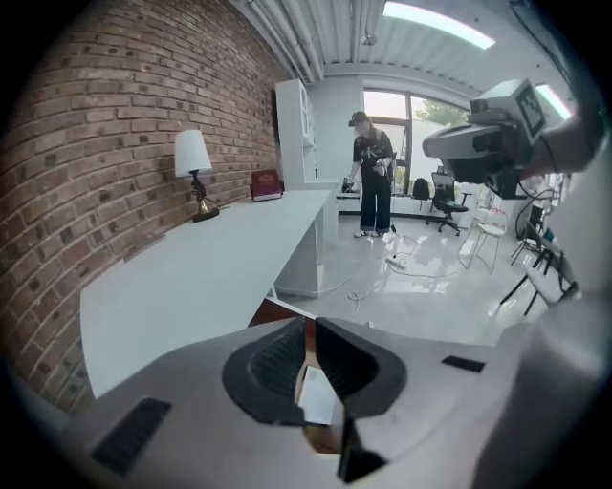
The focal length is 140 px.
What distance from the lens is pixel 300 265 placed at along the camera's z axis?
3.111ft

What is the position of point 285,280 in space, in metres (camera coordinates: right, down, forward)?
(-0.178, 0.265, 1.045)

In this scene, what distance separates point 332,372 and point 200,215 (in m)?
0.71

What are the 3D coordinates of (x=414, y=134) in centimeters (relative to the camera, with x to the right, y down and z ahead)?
(206.8, -218.7, 201.6)

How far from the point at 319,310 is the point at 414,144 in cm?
338.9

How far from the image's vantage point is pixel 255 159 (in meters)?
1.09

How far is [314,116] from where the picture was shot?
185.9 cm

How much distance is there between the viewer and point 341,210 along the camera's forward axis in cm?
276.9

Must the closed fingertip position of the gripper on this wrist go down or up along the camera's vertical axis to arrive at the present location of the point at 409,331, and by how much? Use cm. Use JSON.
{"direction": "down", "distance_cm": 49.9}

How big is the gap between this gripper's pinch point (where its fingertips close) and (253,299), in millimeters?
104

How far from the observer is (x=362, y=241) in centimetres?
180.6

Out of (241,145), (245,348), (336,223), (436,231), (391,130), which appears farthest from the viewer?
(391,130)

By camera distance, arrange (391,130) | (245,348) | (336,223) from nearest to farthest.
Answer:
(245,348) < (336,223) < (391,130)

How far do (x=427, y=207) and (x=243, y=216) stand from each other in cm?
323.9

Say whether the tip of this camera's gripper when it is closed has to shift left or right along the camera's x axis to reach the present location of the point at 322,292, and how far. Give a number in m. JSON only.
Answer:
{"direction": "right", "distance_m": 0.099}

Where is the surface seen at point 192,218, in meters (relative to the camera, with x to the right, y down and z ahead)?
(-0.520, -0.120, 0.533)

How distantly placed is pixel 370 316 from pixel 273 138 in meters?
1.89

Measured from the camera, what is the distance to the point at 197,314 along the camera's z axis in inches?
5.79

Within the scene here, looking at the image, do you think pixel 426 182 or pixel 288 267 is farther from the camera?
pixel 426 182

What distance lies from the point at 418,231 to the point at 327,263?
5.511 feet

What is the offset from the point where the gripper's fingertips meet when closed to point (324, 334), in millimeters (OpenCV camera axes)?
(3, 12, -16)

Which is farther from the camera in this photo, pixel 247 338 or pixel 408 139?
pixel 408 139

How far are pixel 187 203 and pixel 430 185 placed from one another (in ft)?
12.40

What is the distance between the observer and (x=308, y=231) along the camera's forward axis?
815 millimetres

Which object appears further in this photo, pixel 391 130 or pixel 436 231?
pixel 391 130

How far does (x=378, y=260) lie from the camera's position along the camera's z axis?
1.42 m

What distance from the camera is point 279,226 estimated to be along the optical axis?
1.315 ft
